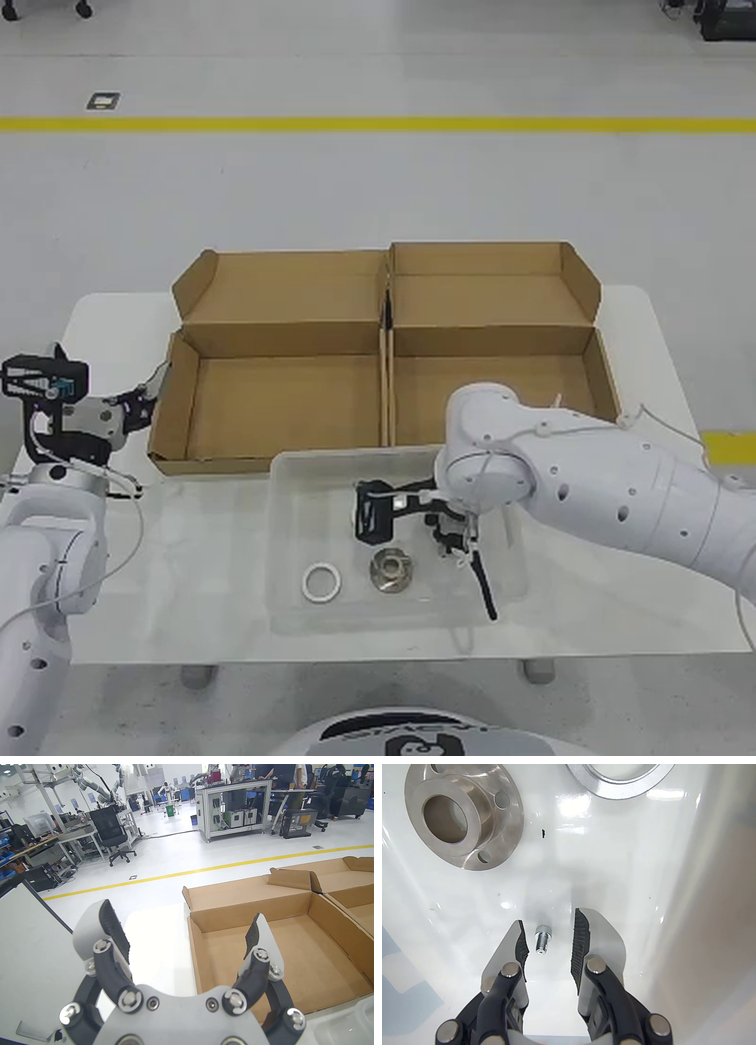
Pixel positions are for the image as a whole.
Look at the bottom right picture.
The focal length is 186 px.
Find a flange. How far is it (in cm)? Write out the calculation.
Pixel: (495, 836)
Edges: (421, 839), (506, 770)
Apparent size = sqrt((506 - 421)^2 + (839 - 770)^2) = 109 px
True size: about 4.8 cm
Depth = focal length * true size / apparent size = 186 * 4.8 / 109 = 8.2 cm
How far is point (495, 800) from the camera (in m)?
0.081
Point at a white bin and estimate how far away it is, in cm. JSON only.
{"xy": [712, 921], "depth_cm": 9.9}
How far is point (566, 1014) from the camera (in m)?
0.233
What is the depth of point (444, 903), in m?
0.132
